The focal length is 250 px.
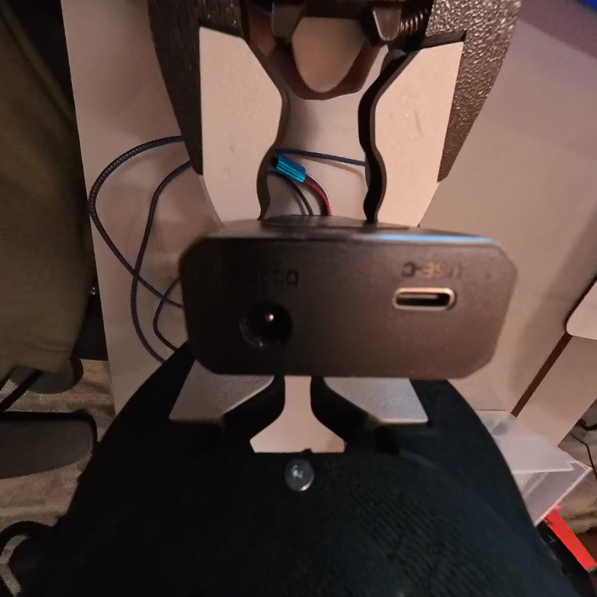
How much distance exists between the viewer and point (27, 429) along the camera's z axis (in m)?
0.279

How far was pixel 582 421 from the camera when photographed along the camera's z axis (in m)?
1.799

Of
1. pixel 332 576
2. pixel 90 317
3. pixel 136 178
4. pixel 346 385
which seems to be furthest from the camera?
pixel 90 317

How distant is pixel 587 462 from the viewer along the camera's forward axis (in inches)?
84.63

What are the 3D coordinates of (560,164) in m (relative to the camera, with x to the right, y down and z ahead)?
(0.264, -0.135, 0.252)

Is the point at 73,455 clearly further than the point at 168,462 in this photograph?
Yes

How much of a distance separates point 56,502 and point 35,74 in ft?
6.344

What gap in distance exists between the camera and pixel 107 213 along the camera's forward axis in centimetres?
20.1

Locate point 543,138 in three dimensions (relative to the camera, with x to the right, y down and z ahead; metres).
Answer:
(0.233, -0.152, 0.238)

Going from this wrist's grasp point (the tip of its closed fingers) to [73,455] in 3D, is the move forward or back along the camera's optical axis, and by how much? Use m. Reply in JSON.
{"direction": "forward", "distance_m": 0.164}

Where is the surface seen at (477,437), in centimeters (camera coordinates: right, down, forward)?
(4.3, 3.3, 6.0)

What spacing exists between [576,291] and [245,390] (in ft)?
1.521

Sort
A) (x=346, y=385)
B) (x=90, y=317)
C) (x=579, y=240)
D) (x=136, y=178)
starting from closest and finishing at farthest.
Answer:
(x=346, y=385) → (x=136, y=178) → (x=90, y=317) → (x=579, y=240)

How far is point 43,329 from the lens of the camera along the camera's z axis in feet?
0.725

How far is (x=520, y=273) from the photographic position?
301 millimetres

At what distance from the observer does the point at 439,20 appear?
2.79 inches

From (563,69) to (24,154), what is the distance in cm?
42.6

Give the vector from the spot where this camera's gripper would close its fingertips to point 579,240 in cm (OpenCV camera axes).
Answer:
(33.3, -6.0, 15.2)

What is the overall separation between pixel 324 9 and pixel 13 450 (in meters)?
0.467

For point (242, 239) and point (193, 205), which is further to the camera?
point (193, 205)

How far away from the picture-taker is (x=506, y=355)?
1.174 ft

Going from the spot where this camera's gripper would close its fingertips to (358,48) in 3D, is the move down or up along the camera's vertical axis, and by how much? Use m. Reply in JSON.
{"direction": "up", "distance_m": 0.083}

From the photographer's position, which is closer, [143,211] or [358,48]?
[358,48]

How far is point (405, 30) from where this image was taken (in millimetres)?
77

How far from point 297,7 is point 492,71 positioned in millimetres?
62

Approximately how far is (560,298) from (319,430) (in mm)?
367

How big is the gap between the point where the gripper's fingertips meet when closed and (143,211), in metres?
0.154
